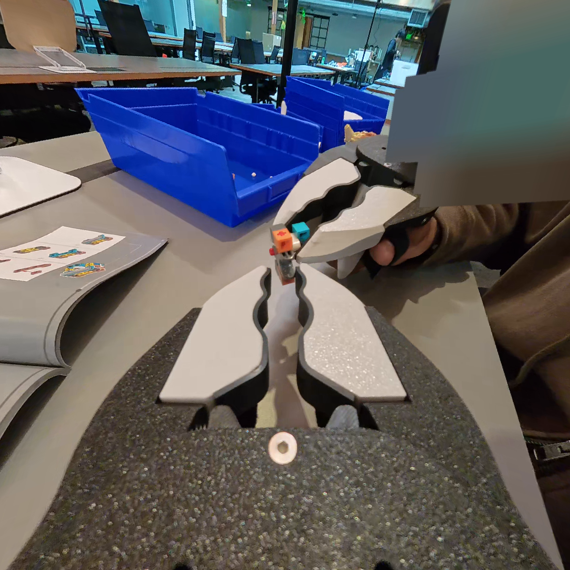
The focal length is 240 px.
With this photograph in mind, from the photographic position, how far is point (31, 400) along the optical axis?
0.15 meters

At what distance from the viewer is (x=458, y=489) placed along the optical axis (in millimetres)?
44

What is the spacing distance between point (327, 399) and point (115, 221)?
34.3 centimetres

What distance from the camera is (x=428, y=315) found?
259mm

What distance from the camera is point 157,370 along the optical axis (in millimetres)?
70

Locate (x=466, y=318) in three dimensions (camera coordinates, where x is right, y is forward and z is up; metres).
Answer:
(0.200, 0.264, -0.037)

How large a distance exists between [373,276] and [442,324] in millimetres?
109

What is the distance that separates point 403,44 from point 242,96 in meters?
3.42

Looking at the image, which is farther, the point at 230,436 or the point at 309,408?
the point at 309,408

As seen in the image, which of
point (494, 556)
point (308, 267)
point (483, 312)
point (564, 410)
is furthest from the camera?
point (483, 312)

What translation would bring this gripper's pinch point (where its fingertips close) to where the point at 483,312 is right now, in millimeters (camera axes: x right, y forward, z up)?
(229, 131, -41)

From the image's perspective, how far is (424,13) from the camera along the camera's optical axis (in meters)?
4.43

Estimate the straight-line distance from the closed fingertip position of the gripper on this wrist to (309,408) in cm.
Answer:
10.7

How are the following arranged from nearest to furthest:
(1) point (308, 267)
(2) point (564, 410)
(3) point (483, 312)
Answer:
(1) point (308, 267) → (2) point (564, 410) → (3) point (483, 312)

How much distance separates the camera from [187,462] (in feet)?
0.16

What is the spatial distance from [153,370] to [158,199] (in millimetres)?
351

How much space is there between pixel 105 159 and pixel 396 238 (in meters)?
0.51

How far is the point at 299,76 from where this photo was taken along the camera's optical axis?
398.6 centimetres

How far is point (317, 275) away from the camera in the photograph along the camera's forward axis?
0.12 meters

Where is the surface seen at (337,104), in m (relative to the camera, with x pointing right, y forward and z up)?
(0.147, 0.674, 0.509)

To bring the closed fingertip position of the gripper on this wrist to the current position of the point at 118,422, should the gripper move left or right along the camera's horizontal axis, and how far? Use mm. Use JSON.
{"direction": "left", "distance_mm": 39}

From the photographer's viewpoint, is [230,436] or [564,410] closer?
[230,436]

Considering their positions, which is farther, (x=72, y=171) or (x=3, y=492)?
(x=72, y=171)

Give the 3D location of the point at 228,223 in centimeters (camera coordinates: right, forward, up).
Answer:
(-7.5, 32.0, 8.2)

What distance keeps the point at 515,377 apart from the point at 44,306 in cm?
38.0

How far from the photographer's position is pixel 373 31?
16.020ft

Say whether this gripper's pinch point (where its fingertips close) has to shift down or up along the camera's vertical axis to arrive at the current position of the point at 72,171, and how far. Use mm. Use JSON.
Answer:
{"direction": "up", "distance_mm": 170}
